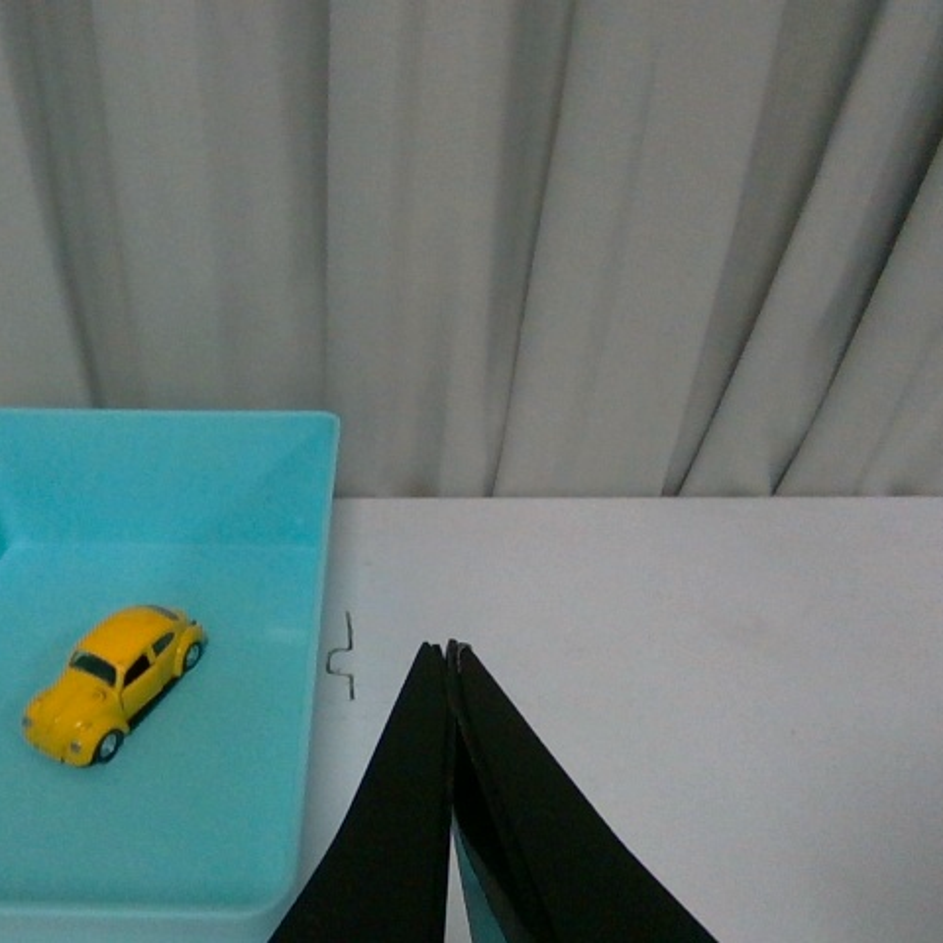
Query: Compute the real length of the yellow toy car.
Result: 96 mm
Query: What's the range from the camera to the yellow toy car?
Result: 400 mm
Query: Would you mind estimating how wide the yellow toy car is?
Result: 47 mm
